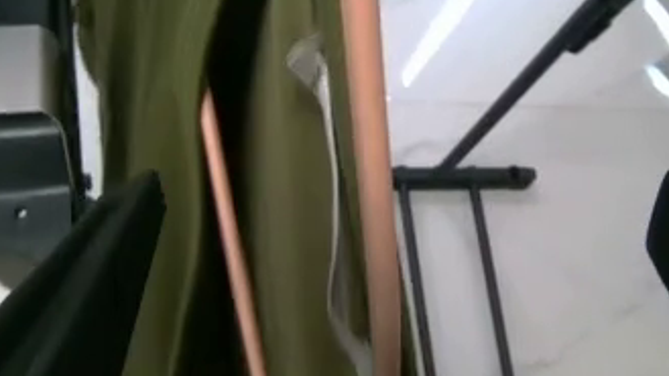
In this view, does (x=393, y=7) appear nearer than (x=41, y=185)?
No

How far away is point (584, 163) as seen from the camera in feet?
4.347

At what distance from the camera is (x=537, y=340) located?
1161 millimetres

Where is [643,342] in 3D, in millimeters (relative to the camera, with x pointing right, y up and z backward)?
(585, -292, -1206)

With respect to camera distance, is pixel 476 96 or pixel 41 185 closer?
pixel 41 185

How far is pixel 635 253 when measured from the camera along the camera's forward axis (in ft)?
4.163

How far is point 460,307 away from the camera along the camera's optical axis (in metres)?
1.149

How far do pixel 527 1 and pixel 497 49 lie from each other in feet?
0.532

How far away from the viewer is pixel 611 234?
50.20 inches

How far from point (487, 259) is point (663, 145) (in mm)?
522

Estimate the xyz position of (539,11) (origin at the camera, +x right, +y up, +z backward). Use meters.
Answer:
(0.454, 0.390, -1.442)

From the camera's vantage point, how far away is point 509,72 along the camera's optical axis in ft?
4.469

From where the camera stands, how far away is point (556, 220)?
125.8 centimetres

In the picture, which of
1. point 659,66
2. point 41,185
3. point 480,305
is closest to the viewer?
point 41,185

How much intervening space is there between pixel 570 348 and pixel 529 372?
97 millimetres

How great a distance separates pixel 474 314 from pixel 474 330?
2.9 cm

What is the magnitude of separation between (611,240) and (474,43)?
488mm

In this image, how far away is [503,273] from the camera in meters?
1.193

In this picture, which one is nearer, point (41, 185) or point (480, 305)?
point (41, 185)

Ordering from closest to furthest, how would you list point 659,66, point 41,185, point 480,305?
1. point 41,185
2. point 480,305
3. point 659,66

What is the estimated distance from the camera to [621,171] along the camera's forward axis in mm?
1337

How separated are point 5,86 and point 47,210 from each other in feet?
0.213

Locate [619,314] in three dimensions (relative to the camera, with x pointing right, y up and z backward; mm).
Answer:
(541, -239, -1215)
